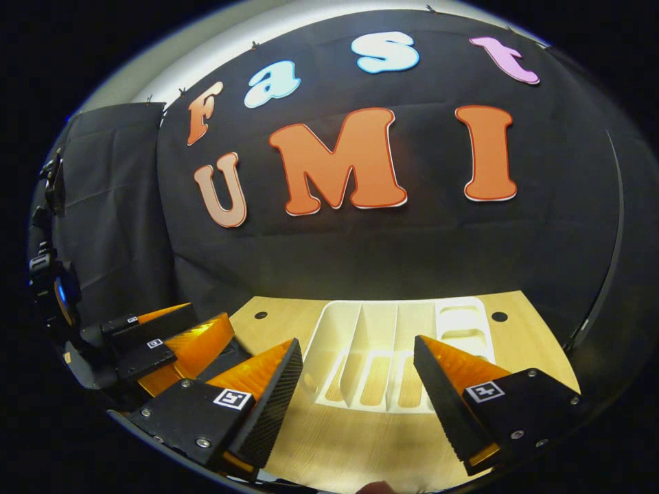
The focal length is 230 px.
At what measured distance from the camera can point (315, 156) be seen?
578mm

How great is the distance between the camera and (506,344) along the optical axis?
0.379 m

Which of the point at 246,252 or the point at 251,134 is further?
the point at 246,252

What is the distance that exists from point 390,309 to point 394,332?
0.207 ft

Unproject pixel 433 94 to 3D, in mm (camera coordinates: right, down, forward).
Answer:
(251, -452, 388)

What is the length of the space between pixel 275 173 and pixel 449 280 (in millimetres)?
673

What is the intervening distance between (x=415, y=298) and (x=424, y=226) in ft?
0.987

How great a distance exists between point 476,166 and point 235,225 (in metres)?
0.834

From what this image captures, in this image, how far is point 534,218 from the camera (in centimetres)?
43.0

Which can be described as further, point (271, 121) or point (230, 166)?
point (230, 166)

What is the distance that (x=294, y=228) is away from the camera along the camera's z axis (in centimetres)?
71.6

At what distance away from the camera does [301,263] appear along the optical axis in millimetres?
778

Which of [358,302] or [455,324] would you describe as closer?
[455,324]

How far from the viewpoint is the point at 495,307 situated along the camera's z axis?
1.731 feet

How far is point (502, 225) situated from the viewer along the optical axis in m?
0.483

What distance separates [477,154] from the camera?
42.3 cm

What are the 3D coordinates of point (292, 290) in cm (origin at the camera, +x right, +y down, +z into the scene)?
(-14.9, 19.6, 86.1)
